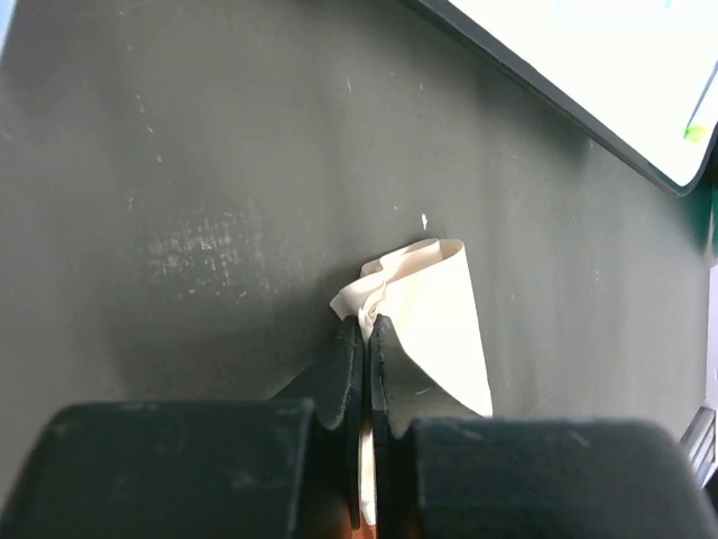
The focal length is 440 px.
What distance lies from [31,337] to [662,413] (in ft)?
1.676

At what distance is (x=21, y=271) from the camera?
0.298ft

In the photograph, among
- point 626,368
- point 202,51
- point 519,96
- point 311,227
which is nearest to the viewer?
point 202,51

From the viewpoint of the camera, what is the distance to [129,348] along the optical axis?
0.106 m

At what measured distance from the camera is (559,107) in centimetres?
15.1

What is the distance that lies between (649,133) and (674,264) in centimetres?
29.4

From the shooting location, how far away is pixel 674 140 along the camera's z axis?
0.681 feet

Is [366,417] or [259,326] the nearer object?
[366,417]

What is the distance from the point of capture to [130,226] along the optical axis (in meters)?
0.104

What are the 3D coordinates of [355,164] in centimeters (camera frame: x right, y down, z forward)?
(-0.3, -3.6, 14.8)

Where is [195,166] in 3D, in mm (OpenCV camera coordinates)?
(-44, -27, 113)

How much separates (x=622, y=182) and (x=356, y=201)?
10.00 inches

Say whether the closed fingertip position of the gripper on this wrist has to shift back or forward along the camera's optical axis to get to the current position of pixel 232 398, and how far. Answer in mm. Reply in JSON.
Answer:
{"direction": "back", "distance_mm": 24}

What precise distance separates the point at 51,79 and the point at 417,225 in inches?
4.75

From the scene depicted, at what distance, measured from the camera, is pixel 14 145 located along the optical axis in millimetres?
88

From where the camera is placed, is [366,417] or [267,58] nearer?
[366,417]

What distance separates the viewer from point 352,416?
0.242 ft

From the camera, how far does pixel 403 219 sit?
0.546 ft

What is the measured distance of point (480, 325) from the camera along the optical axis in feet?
0.678

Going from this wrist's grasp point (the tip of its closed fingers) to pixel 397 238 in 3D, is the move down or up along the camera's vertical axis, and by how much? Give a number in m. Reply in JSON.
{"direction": "up", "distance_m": 0.031}

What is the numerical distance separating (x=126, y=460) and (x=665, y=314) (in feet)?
1.597

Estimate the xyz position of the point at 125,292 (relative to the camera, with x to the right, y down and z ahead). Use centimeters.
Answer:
(-5.8, 0.5, 10.4)

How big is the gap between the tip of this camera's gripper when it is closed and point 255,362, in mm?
40

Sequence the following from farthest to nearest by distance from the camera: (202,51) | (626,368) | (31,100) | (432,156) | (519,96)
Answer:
(626,368), (519,96), (432,156), (202,51), (31,100)

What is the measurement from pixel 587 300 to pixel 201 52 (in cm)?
27.0

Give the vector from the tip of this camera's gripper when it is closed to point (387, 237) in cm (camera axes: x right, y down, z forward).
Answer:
(0.7, -3.1, 1.2)

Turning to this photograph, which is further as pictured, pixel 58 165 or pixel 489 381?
pixel 489 381
